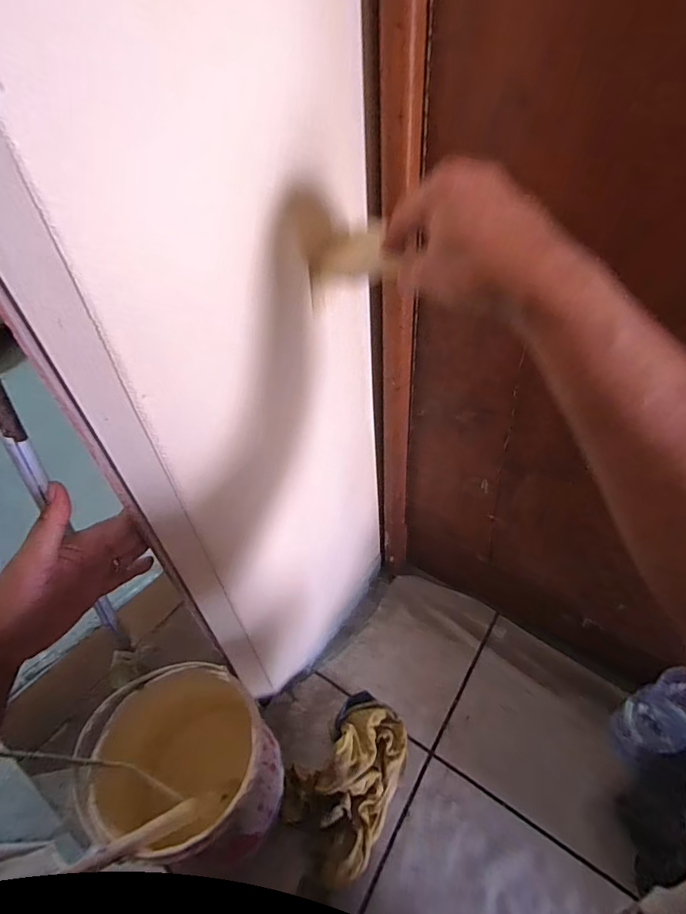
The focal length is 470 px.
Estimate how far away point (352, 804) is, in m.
0.58
